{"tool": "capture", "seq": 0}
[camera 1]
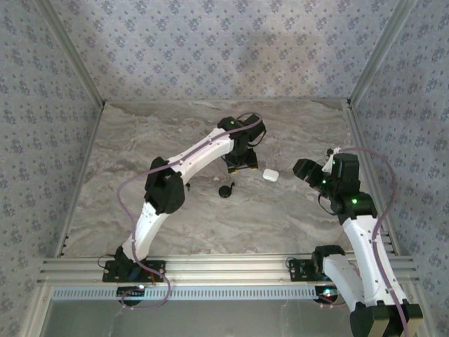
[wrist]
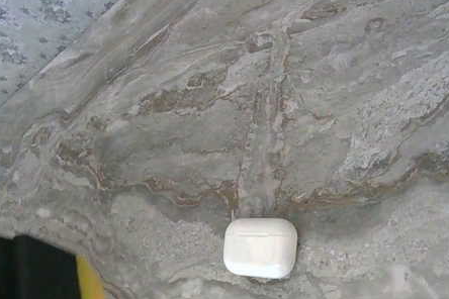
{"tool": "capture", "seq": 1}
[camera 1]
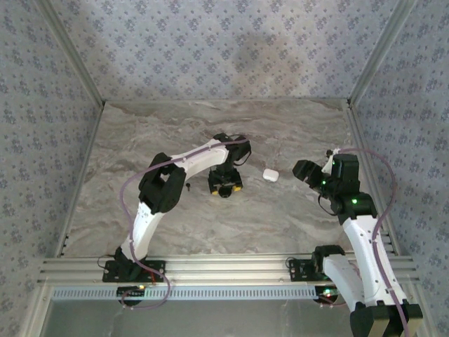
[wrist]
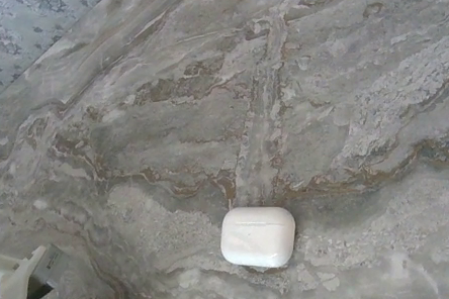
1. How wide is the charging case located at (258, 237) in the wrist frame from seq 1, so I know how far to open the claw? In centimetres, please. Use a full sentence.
The estimated width of the charging case located at (258, 237) in the wrist frame from seq 1 is 5.8 centimetres.
